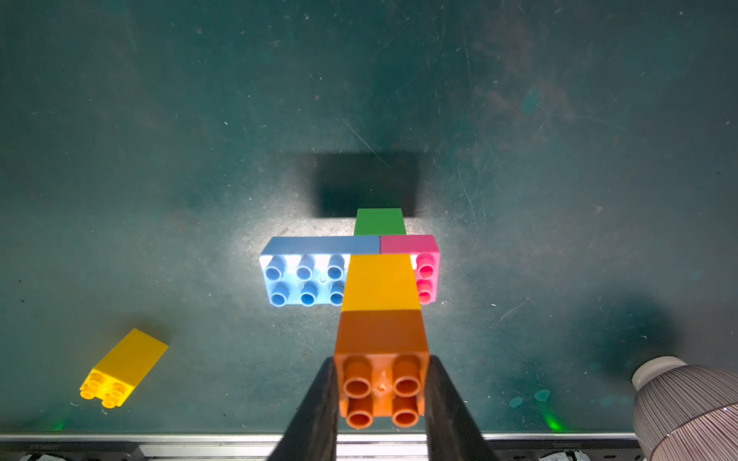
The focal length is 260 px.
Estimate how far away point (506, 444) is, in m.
0.31
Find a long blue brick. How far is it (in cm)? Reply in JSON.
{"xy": [304, 275], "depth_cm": 13.8}
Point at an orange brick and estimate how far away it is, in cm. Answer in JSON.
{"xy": [381, 359], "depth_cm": 8.3}
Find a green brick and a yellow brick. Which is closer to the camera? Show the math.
Green brick: at (379, 221), depth ≈ 16.4 cm
Yellow brick: at (381, 281), depth ≈ 11.4 cm
Compare the depths: 11.4 < 16.4
Closer to the camera: yellow brick
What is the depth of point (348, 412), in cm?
8.5
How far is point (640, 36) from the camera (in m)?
0.15
